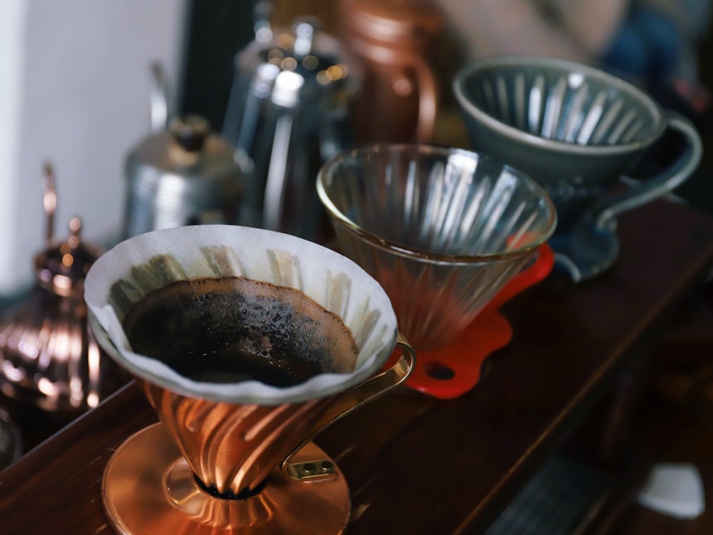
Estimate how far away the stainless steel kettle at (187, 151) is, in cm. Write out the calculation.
Edges: (156, 60), (156, 230)
True size: about 15.1 cm
Size in pixels = 230 - 60 = 170 px
Focal length: about 900 px
Depth = focal length * true size / size in pixels = 900 * 15.1 / 170 = 79.9 cm
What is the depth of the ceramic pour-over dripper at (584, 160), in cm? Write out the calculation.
Edges: (466, 66), (609, 267)
True size: about 17.6 cm
Size in pixels = sqrt((609 - 466)^2 + (267 - 66)^2) = 247 px
Depth = focal length * true size / size in pixels = 900 * 17.6 / 247 = 64.1 cm
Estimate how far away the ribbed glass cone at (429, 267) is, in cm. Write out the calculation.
Edges: (440, 147), (440, 399)
True size: about 14.4 cm
Size in pixels = 399 - 147 = 252 px
Depth = focal length * true size / size in pixels = 900 * 14.4 / 252 = 51.4 cm
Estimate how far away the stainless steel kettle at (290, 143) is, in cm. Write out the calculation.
Edges: (311, 21), (265, 229)
True size: about 23.8 cm
Size in pixels = sqrt((311 - 265)^2 + (229 - 21)^2) = 213 px
Depth = focal length * true size / size in pixels = 900 * 23.8 / 213 = 100.6 cm
